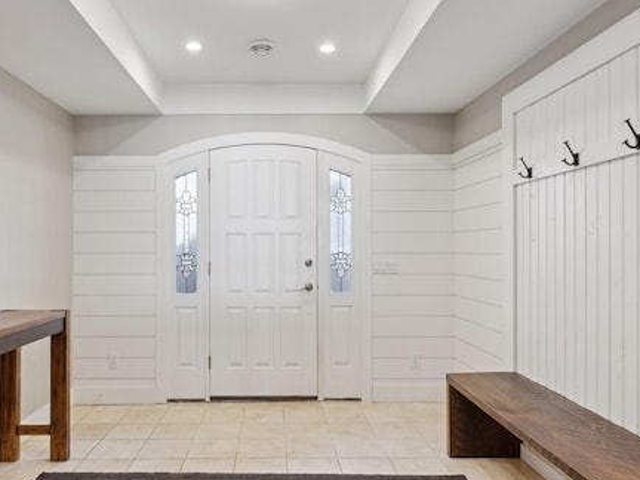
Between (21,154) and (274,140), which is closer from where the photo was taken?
(21,154)

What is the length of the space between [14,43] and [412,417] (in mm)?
3555

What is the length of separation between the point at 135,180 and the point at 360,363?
94.0 inches

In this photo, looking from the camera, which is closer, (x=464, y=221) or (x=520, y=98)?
(x=520, y=98)

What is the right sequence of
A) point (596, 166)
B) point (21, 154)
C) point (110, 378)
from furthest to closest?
point (110, 378) > point (21, 154) > point (596, 166)

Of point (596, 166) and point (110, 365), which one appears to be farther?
point (110, 365)

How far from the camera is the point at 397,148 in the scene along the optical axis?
4.56 metres

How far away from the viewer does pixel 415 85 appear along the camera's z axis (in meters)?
3.77

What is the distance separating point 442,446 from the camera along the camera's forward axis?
3.46 m

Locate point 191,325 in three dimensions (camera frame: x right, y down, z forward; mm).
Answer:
(-1055, 700, 4331)

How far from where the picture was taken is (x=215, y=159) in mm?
4374

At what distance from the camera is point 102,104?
394 cm

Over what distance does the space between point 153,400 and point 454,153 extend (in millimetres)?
3171

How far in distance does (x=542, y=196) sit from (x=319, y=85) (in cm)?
206

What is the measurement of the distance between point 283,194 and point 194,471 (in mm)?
2274

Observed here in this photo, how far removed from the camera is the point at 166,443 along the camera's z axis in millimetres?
3365

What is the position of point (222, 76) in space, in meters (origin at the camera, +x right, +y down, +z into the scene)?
(-0.76, -1.27, 4.14)

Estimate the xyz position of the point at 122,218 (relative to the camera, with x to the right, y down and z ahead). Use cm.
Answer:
(-163, -18, 429)

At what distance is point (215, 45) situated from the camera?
138 inches

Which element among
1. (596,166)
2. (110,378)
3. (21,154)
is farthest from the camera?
(110,378)

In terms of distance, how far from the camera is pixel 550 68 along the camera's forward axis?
2.99 m

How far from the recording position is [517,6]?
2.60 metres

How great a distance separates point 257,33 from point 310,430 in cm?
264
